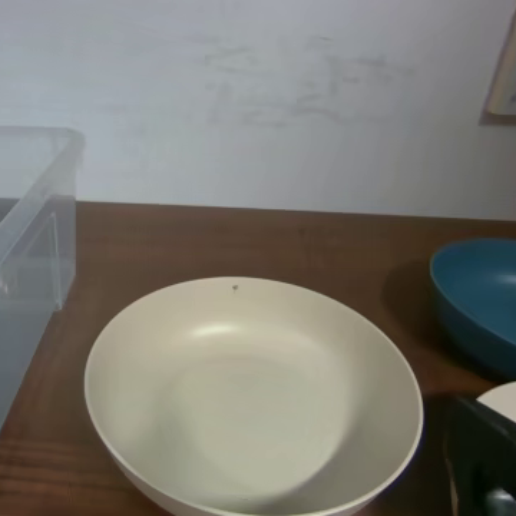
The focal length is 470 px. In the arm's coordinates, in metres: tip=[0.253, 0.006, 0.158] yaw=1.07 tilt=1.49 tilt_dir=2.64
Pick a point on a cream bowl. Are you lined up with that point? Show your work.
Cream bowl: at (247, 387)
Going straight down, the gripper lands: below the image
Error right in the image ≈ 0.040 m
Error up in the image ≈ 0.186 m
Image right, in the arm's axes = (cos(yaw), sin(yaw)) = (cos(1.07), sin(1.07)) = (0.480, 0.877)
Image up, in the arm's axes = (-sin(yaw), cos(yaw)) = (-0.877, 0.480)
Move = error right * image right + error up * image up = 0.040 * (0.480, 0.877) + 0.186 * (-0.877, 0.480) = (-0.144, 0.124) m
Target = tip + move = (0.253, 0.006) + (-0.144, 0.124) = (0.109, 0.130) m
Length of the move = sqrt((-0.144)^2 + 0.124^2) = 0.190 m
Lined up (within 0.02 m)? 0.190 >= 0.02, so no
